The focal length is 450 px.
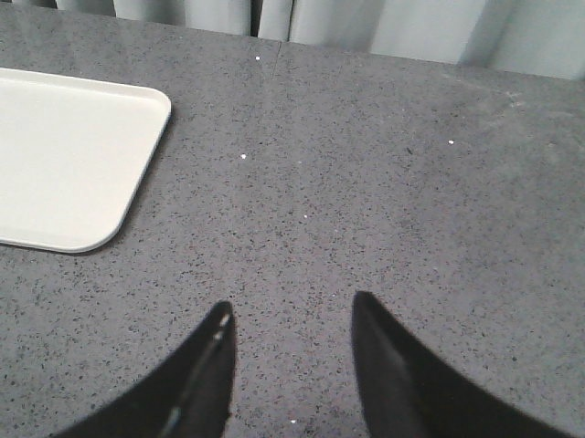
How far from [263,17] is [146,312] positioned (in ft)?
1.427

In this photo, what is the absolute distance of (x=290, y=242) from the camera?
40.2 centimetres

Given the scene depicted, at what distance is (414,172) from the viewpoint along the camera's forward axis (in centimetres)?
47.4

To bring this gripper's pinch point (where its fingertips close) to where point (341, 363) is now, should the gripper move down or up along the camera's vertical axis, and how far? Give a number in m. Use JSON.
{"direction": "down", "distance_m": 0.083}

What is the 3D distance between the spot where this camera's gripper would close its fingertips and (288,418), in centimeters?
22.2

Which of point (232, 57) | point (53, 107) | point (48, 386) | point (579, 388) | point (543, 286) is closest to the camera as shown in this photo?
point (48, 386)

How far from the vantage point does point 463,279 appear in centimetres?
39.2

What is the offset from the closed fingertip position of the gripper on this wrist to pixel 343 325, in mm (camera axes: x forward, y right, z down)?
(239, 39, 60)

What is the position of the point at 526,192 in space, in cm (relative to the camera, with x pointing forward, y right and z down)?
(46.7, 24.3, -1.6)

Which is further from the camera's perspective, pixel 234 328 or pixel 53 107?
pixel 53 107

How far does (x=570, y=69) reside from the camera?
61.8 centimetres

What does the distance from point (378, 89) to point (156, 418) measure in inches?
21.46

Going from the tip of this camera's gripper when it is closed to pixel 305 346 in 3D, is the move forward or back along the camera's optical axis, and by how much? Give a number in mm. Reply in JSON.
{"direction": "forward", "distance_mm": 225}

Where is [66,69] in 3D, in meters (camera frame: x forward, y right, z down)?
(0.536, -0.264, -0.164)

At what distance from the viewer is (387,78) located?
0.582 metres

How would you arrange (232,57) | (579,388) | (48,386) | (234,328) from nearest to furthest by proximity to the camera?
1. (234,328)
2. (48,386)
3. (579,388)
4. (232,57)

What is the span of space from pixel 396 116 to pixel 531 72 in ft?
0.827

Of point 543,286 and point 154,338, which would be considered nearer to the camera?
point 154,338

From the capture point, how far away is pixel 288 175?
1.493 ft

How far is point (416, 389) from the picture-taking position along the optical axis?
0.237 feet

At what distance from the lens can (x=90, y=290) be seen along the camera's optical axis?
35.6cm

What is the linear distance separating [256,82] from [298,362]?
1.148 ft

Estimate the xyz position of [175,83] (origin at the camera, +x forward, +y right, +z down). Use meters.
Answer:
(0.538, -0.135, -0.149)

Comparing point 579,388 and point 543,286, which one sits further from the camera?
point 543,286

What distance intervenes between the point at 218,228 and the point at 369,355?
1.045ft

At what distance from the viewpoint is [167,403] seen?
2.75 inches

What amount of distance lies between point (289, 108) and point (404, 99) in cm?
14.6
